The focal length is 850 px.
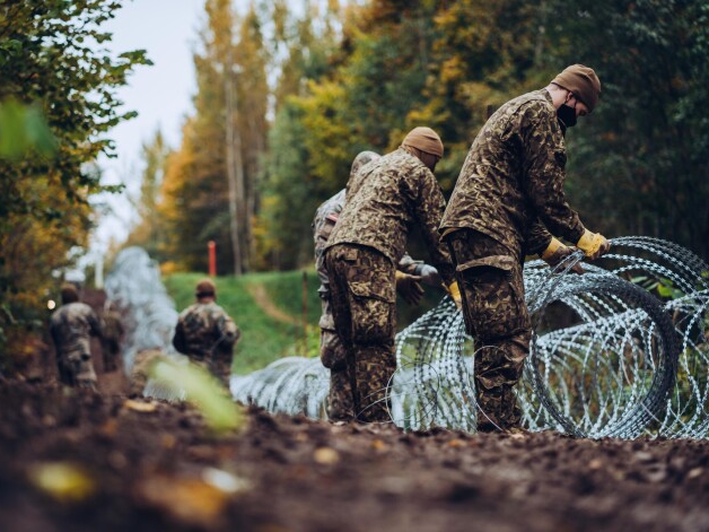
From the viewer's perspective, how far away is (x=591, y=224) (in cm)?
1578

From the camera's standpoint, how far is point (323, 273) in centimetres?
677

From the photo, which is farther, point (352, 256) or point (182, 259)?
point (182, 259)

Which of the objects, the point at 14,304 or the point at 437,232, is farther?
the point at 14,304

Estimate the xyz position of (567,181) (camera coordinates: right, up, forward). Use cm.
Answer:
(399, 159, 1591)

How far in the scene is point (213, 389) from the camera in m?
2.21

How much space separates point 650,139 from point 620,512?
13.1 m

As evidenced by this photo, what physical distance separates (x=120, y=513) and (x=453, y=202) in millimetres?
3551

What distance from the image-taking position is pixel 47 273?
16.4 m

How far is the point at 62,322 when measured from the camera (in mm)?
10522

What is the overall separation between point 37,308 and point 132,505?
45.7 feet

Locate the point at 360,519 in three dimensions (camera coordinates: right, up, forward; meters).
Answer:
(0.01, -0.58, 1.96)

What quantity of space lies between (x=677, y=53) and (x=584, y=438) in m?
9.77

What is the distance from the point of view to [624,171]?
1471cm

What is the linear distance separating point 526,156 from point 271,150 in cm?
3974

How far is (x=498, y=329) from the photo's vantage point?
4.95 m

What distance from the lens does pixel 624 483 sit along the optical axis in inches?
111

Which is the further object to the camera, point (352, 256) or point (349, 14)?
point (349, 14)

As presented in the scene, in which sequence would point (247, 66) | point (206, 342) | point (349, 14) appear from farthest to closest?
point (247, 66), point (349, 14), point (206, 342)

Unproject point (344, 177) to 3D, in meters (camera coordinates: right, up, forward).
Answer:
(-0.36, 3.27, 31.61)

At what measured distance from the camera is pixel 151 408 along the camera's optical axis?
355 centimetres

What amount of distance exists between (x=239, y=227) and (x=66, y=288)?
36749mm

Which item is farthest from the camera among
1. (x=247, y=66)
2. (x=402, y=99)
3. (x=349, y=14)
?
(x=247, y=66)
